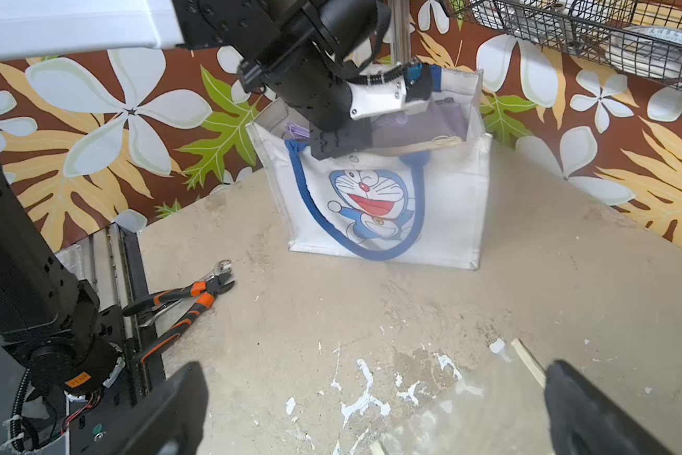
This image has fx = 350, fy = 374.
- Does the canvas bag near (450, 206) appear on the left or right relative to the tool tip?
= right
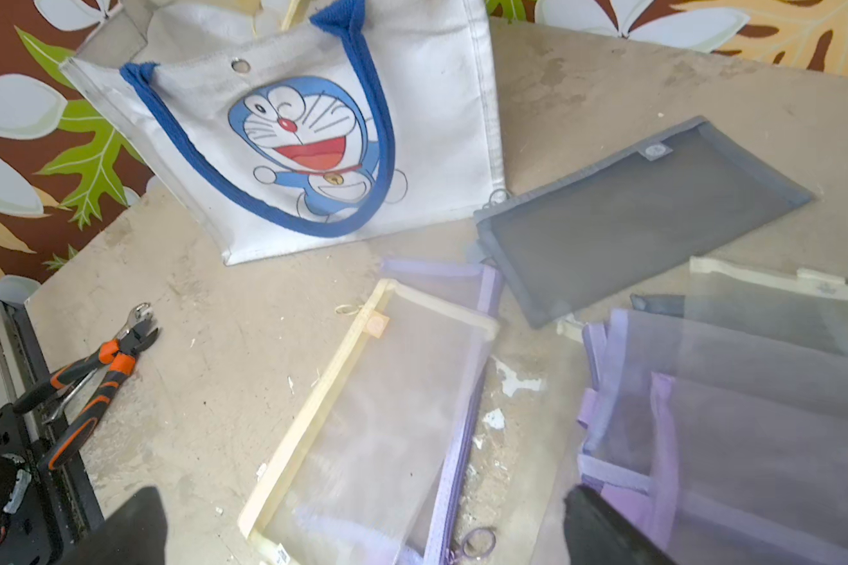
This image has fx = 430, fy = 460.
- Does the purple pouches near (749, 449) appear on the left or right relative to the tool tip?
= right
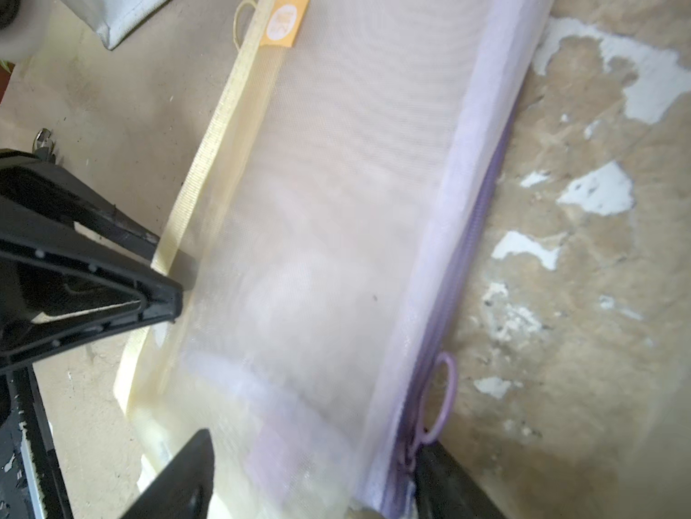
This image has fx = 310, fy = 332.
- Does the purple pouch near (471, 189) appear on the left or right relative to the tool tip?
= right
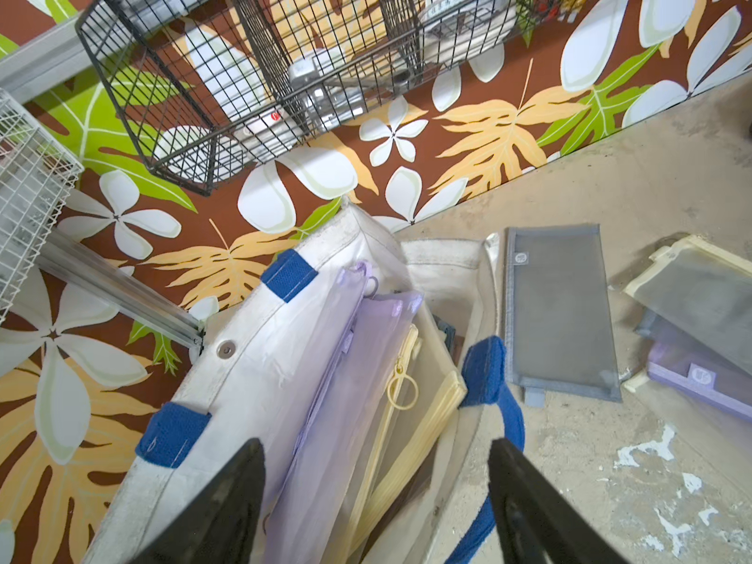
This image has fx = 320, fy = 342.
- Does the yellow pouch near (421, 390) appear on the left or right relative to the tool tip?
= right
